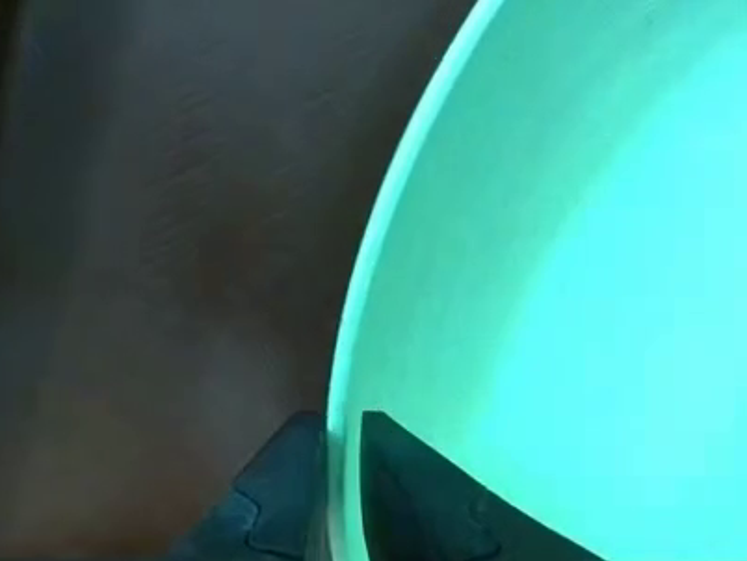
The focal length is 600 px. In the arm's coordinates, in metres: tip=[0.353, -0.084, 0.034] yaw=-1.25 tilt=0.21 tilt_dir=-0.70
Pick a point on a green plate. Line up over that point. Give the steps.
Green plate: pixel (612, 318)
Going straight down, the gripper lands at: (310, 387)
Gap right in the picture ≈ 0.063 m
Gap up in the picture ≈ 0.017 m
Picture right, in the arm's axes = (cos(yaw), sin(yaw)) = (cos(-1.25), sin(-1.25)) = (0.315, -0.949)
Picture up, in the arm's axes = (-sin(yaw), cos(yaw)) = (0.949, 0.315)
Move = gap right · picture right + gap up · picture up = 0.063 · (0.315, -0.949) + 0.017 · (0.949, 0.315) = (0.036, -0.054) m
New position = tip + move = (0.353, -0.084) + (0.036, -0.054) = (0.389, -0.138) m
Distance to move = √(0.036² + (-0.054)²) = 0.065 m
Lined up before moving (within 0.02 m)? 0.065 ≥ 0.02, so no
